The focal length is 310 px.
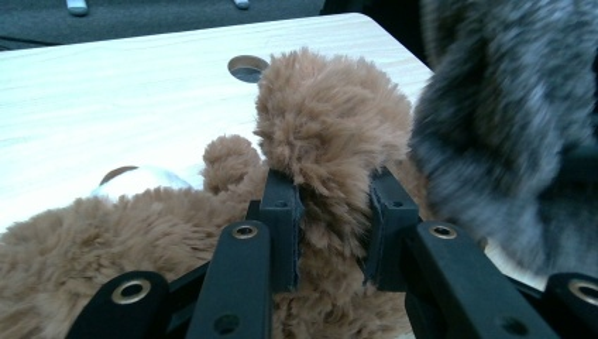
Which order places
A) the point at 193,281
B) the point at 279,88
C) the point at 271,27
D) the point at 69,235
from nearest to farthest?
the point at 193,281
the point at 69,235
the point at 279,88
the point at 271,27

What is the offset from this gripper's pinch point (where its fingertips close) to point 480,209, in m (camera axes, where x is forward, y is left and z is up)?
(0.001, -0.058, -0.008)

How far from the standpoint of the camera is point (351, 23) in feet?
1.522

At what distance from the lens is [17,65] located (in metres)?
0.279

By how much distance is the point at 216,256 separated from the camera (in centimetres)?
6.4

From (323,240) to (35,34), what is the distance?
163.3 centimetres

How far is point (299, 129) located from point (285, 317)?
56 mm

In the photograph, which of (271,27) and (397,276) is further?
(271,27)

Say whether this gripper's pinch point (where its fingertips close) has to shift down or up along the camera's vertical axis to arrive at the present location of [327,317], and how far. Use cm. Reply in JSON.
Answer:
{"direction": "down", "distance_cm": 3.6}

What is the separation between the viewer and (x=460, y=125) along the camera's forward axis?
124 mm

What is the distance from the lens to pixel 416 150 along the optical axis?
12.2 centimetres

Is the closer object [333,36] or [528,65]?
[528,65]

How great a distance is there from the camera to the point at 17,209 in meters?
0.206

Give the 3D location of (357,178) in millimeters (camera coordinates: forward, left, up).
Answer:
(89, -17, -3)

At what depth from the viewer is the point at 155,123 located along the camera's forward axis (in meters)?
0.274

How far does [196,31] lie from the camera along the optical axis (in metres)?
0.368

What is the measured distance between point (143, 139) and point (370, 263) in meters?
0.239

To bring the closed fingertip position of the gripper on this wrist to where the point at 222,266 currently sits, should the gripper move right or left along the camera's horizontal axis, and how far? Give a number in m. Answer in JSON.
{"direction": "left", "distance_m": 0.025}

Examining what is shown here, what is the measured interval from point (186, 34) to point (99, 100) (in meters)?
0.138

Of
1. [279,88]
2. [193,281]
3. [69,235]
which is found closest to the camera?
[193,281]

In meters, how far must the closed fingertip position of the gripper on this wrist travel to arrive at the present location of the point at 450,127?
0.060

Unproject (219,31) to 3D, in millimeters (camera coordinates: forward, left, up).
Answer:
(377, 98, 170)

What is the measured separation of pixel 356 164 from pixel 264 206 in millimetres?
31

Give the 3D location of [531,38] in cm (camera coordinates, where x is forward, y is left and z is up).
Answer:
(10.7, -8.2, 4.6)

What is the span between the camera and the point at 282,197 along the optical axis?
84 millimetres
